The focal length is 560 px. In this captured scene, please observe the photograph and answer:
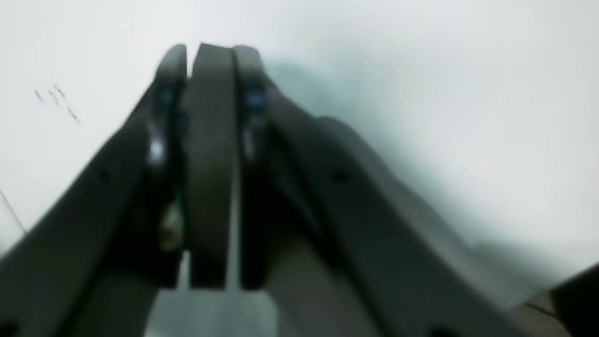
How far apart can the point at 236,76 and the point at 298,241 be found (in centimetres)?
3.4

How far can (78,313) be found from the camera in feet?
0.199

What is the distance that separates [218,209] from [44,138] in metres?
0.107

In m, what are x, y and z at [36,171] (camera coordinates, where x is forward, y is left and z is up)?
(0.171, 0.085, -0.001)

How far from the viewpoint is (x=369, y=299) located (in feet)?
0.216

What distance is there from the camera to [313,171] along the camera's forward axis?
86 mm

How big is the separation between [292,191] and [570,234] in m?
0.099

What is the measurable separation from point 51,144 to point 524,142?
13.8 centimetres

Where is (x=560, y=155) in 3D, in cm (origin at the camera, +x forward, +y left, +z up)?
(15.3, -6.6, 0.4)

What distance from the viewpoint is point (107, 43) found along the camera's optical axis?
0.164 meters

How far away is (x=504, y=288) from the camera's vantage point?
0.517 ft

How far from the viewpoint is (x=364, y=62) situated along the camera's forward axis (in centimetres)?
15.7

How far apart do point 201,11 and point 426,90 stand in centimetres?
6.8

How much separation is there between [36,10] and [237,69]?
0.100 meters

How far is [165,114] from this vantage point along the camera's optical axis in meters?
0.092

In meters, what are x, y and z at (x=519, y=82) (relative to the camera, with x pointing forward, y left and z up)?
(0.153, -0.056, 0.023)

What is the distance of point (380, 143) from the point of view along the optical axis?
15.8 cm

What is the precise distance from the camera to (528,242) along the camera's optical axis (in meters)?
0.156
